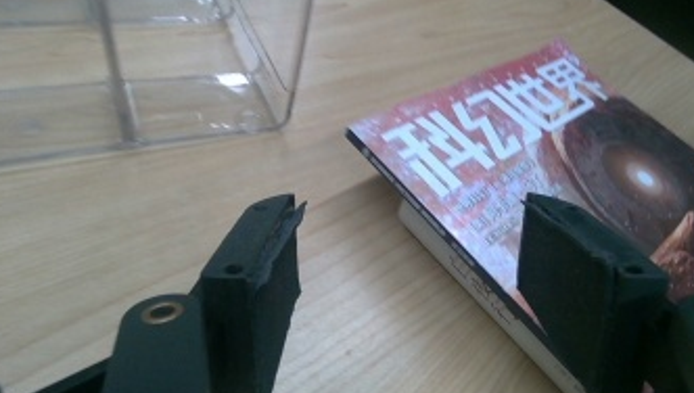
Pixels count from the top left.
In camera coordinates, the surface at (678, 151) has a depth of 10.0 in.
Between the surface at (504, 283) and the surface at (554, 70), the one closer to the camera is the surface at (504, 283).
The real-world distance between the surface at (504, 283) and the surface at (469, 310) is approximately 1.8 in.
